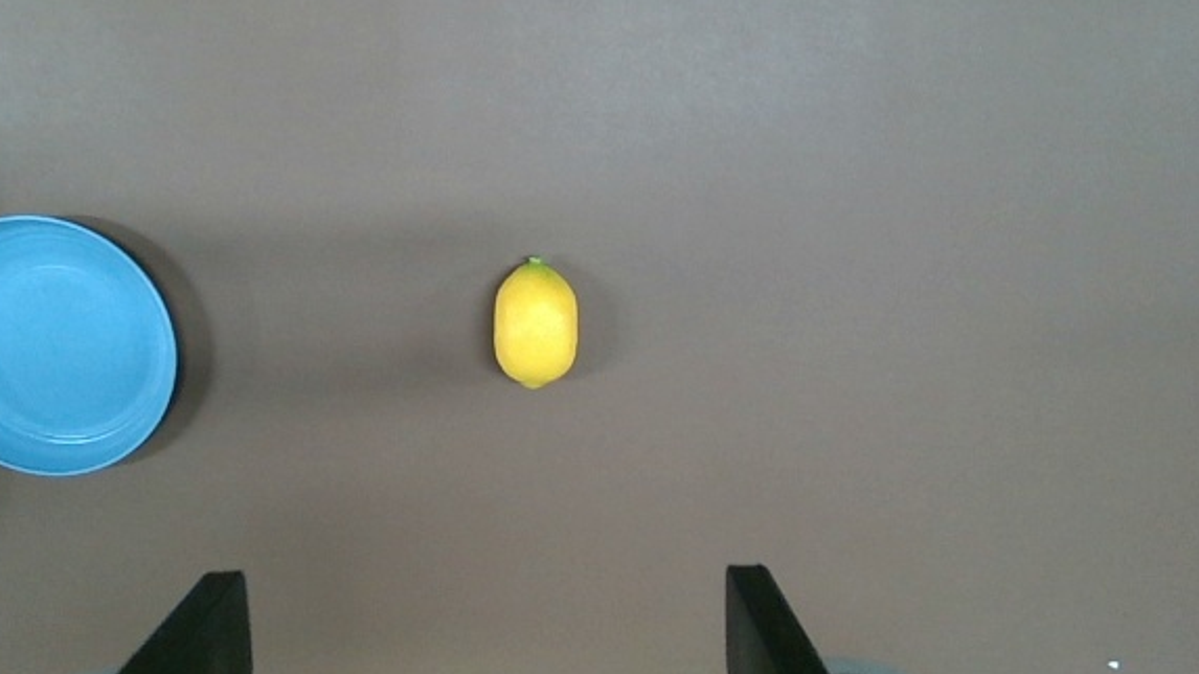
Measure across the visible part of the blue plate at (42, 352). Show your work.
True span ≈ 19.9 cm
Edges: (41, 218), (41, 474)
Span in pixels = 474 − 218 = 256 px
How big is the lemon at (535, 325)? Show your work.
True span ≈ 9.2 cm
Edges: (535, 258), (535, 388)
Span in pixels = 388 − 258 = 130 px
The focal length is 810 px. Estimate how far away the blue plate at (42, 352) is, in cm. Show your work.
Depth = focal length × true span ÷ span in pixels = 810 × 19.9 ÷ 256 = 63.0 cm
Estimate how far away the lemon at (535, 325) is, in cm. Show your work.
Depth = focal length × true span ÷ span in pixels = 810 × 9.2 ÷ 130 = 57.3 cm
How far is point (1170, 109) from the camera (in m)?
0.57
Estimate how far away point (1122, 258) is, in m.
0.60
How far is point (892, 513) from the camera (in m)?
0.64
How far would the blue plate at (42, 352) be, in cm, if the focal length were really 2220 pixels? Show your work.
Depth = focal length × true span ÷ span in pixels = 2220 × 19.9 ÷ 256 = 172.6 cm
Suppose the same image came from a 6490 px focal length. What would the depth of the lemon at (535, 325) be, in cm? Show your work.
Depth = focal length × true span ÷ span in pixels = 6490 × 9.2 ÷ 130 = 459.3 cm
